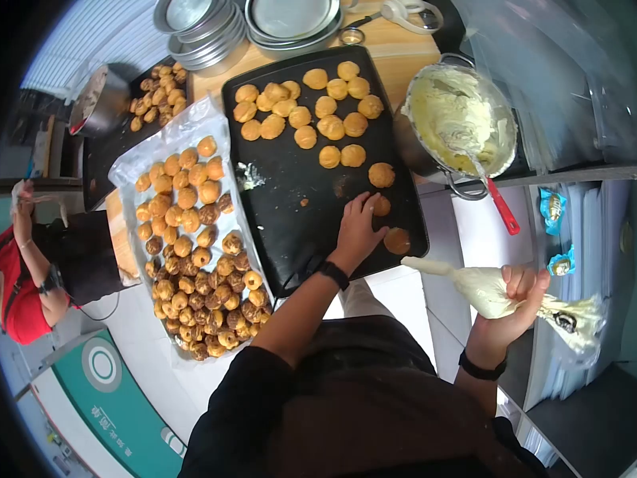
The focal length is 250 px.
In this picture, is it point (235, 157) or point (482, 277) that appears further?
point (235, 157)

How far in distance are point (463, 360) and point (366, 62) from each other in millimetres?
719

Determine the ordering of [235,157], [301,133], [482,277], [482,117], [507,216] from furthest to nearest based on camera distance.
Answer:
[235,157] > [301,133] > [482,117] > [507,216] > [482,277]

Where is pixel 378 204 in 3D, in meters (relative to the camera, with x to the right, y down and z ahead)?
(0.136, -0.079, 0.547)

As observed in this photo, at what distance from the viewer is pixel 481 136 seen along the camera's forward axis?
0.421 m

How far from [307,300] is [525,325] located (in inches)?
12.47

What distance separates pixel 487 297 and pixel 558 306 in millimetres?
118

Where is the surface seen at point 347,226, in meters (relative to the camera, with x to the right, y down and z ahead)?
(0.058, -0.026, 0.493)

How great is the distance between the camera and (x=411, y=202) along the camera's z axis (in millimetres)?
555

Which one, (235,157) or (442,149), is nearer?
(442,149)

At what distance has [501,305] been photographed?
22.5 centimetres

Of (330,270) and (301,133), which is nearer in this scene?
(330,270)

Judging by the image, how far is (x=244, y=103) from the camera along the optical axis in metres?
0.541

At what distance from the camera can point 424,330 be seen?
2497 millimetres

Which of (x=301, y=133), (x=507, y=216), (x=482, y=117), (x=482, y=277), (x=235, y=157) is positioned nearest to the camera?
(x=482, y=277)

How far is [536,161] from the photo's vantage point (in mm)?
274

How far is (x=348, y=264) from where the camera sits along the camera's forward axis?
460 mm

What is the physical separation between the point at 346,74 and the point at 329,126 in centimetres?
15.8

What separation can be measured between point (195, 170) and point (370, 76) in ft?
1.691

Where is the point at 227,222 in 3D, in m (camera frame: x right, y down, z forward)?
(-0.236, -0.044, 0.604)

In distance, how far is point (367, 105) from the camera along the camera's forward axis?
1.701ft

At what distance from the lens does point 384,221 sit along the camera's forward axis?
61.0cm

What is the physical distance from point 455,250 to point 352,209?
0.469m
